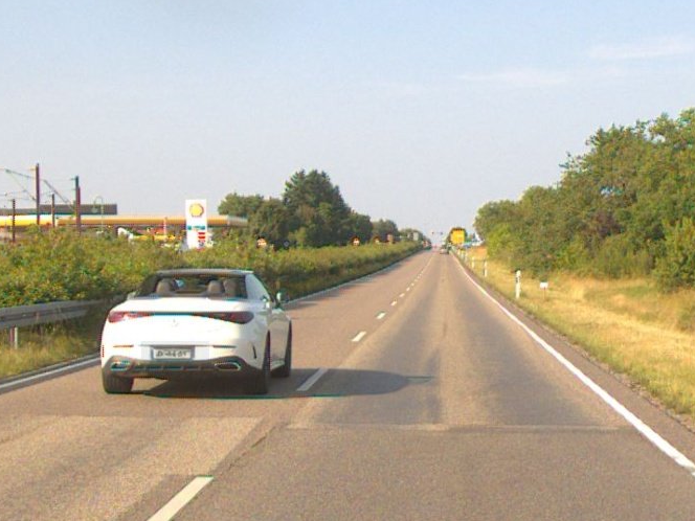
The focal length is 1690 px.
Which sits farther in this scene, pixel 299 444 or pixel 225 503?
pixel 299 444

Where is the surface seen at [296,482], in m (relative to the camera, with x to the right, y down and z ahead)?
(-0.35, 1.48, 11.85)

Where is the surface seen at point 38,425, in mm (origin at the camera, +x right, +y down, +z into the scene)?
(-2901, 1481, 16241)

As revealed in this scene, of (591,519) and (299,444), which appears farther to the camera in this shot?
(299,444)

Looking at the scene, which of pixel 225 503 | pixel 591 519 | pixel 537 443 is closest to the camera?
pixel 591 519

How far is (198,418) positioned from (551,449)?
4139 mm

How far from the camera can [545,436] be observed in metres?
15.0

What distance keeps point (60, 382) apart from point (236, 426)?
6.53 metres

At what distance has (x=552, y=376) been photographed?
22934mm

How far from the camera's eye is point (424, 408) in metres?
18.0

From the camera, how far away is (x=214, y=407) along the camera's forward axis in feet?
58.9

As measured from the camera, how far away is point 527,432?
49.5 ft

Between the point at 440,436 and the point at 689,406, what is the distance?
164 inches

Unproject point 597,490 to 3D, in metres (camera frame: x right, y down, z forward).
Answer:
(1.68, 1.47, 11.26)

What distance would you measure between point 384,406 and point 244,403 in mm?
1509

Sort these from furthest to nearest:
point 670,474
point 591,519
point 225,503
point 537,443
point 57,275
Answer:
1. point 57,275
2. point 537,443
3. point 670,474
4. point 225,503
5. point 591,519

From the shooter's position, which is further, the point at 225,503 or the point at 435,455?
the point at 435,455

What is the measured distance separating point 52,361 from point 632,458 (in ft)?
46.5

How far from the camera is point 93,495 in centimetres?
1142

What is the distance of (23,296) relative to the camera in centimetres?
2869

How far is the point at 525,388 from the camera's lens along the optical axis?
2061cm

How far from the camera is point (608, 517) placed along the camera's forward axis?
10.3 m

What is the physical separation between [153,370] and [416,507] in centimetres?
725
